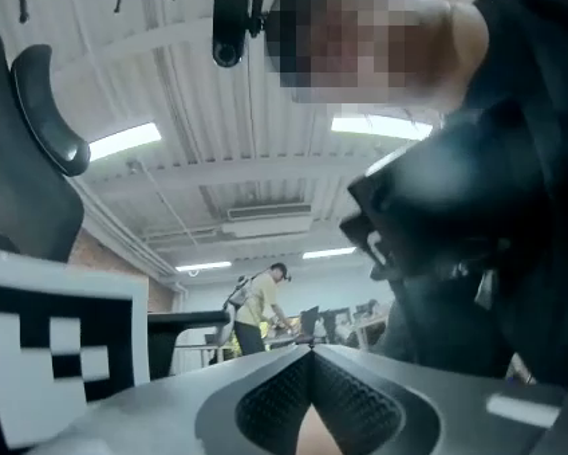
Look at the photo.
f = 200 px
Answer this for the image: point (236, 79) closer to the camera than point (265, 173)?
Yes.

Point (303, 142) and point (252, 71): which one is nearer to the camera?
Point (252, 71).

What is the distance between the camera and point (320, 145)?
Roughly 8.6 feet from the viewpoint.

